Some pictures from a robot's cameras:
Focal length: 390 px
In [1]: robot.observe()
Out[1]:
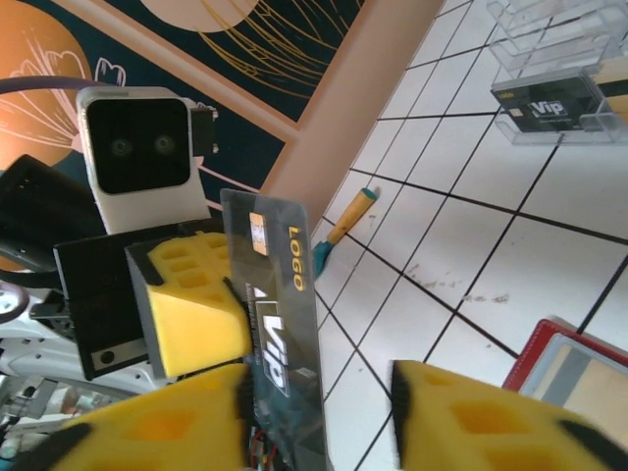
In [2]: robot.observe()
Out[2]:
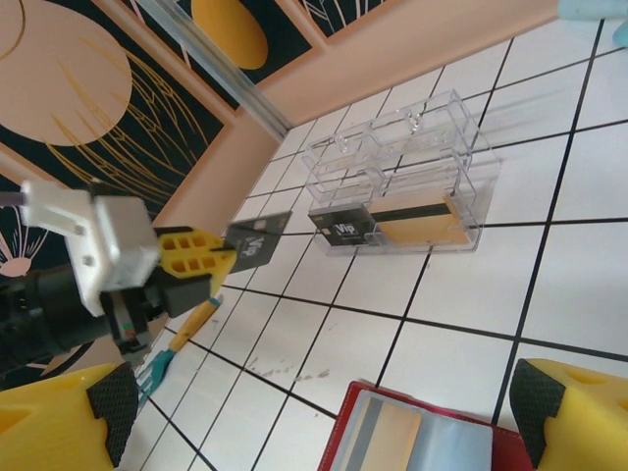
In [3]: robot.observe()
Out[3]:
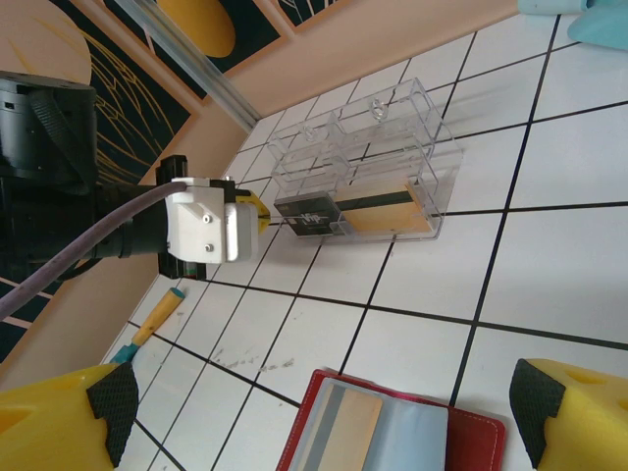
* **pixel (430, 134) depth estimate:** 0.432 metres
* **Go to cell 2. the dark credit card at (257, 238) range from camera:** 0.312 metres
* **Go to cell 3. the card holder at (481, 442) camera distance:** 0.226 metres
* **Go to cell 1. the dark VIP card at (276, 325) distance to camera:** 0.108 metres
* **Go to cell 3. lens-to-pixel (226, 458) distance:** 0.350 metres
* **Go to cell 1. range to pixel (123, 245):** 0.172 metres
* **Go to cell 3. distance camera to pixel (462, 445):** 0.232 metres
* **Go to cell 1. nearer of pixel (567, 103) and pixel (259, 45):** Pixel (567, 103)
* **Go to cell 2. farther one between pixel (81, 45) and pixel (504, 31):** Pixel (81, 45)
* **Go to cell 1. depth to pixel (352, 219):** 0.577 metres
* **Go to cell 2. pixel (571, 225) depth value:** 0.290 metres
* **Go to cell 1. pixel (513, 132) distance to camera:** 0.375 metres
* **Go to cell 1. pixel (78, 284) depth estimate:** 0.164 metres
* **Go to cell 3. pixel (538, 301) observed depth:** 0.255 metres
